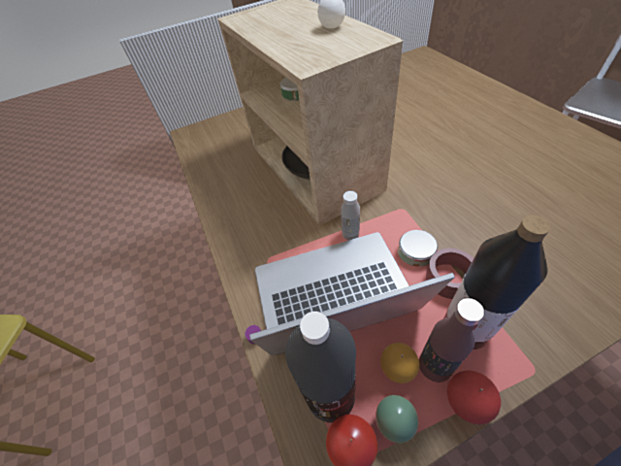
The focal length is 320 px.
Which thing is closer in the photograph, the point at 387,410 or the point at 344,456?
the point at 344,456

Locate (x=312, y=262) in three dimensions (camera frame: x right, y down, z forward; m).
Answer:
(0.006, 0.069, 0.748)

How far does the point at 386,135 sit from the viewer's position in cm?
73.9

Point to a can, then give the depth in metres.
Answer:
(416,248), 0.716 metres

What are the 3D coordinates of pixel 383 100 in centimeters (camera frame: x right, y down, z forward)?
(15.2, -27.5, 66.5)

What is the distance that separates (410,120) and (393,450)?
94.8 cm

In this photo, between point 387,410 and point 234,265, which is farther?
point 234,265

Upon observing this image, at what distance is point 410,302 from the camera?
55.6cm

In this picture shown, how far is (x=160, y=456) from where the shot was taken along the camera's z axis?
129.6 cm

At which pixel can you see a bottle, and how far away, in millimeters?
(504,276), 425 millimeters

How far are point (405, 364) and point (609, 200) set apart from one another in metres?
0.696

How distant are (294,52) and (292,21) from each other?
6.60 inches

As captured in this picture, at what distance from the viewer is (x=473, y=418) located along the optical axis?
0.491m

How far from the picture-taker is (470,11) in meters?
2.259

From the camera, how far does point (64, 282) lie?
190.6 cm

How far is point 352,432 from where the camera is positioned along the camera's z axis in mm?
477

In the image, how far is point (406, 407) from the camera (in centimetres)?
49.9

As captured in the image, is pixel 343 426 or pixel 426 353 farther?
pixel 426 353

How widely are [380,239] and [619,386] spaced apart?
4.364 ft
